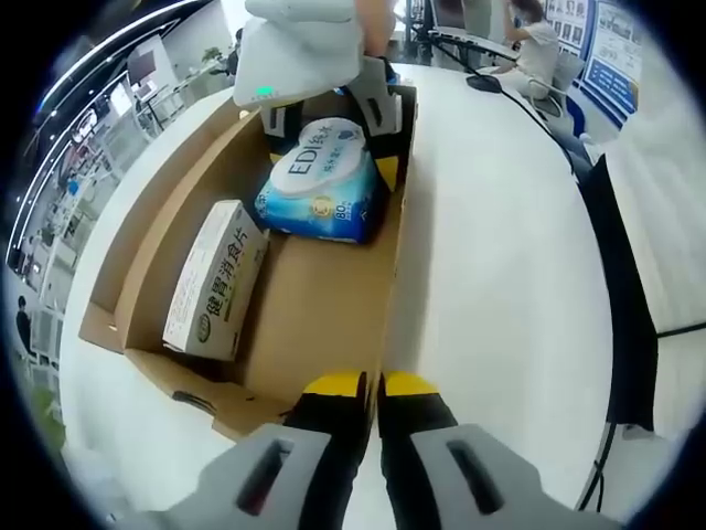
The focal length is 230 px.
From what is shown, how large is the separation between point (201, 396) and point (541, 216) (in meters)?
0.338

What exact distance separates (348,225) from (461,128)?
267mm

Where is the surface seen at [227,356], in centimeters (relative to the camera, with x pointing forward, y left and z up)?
(15.3, 11.1, -6.9)

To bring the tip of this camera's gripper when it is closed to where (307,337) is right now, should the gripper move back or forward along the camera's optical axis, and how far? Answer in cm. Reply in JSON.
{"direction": "forward", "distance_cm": 4.7}

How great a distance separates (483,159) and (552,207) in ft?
0.358

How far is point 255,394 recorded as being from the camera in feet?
0.472

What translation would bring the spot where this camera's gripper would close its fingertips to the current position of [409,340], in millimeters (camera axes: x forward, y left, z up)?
(44, -35, -3)

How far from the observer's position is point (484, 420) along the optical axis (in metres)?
0.134

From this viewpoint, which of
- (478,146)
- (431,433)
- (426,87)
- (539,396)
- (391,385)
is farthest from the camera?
(426,87)

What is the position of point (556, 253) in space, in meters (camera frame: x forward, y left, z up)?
(0.189, -0.204, 0.017)

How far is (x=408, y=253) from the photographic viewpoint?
0.200 m

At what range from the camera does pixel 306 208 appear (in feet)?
0.555

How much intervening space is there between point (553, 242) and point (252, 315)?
1.025ft

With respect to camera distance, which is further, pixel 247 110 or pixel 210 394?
pixel 247 110

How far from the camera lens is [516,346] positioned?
0.157m

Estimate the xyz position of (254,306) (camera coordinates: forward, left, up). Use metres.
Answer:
(0.185, 0.098, -0.032)

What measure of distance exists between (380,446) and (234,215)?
0.202 meters

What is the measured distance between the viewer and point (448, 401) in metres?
0.145

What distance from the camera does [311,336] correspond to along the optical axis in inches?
6.76

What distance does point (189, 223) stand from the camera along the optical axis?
134 millimetres

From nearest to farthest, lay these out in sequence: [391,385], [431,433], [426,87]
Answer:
[431,433]
[391,385]
[426,87]

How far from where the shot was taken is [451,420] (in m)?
0.062

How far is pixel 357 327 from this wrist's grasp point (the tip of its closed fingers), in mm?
49

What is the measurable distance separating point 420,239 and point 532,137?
1.074 ft

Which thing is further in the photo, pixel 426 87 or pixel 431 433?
pixel 426 87

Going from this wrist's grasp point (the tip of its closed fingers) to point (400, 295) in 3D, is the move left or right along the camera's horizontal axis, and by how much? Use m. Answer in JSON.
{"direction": "right", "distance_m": 0.030}

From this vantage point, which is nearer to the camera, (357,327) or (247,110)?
(357,327)
